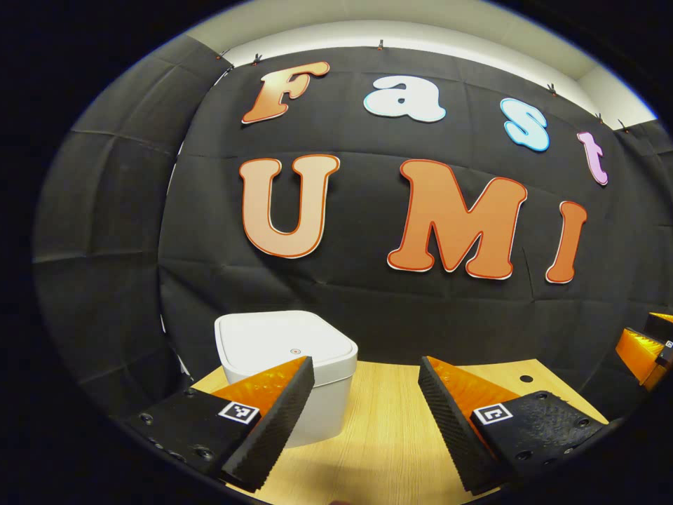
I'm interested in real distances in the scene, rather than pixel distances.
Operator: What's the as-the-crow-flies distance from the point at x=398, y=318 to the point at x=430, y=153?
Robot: 53.5 cm
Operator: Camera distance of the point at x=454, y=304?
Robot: 54.6 cm
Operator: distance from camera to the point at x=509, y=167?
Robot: 45.4 cm
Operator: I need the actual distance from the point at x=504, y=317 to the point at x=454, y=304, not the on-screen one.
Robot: 19.6 cm
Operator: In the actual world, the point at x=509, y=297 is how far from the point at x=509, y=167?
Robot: 44.4 cm
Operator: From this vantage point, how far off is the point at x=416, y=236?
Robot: 54.1 cm
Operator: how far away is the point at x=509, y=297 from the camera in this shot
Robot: 50.2 cm
